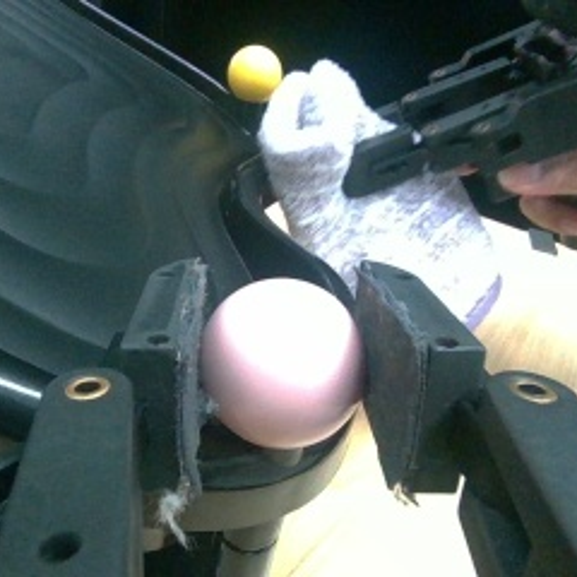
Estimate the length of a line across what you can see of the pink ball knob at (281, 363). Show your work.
Real span ≈ 3.3 cm
Opposite edges: (281, 280), (281, 448)
Span in pixels = 448 - 280 = 168 px
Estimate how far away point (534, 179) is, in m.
0.23
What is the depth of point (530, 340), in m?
0.35
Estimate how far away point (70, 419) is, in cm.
6.5
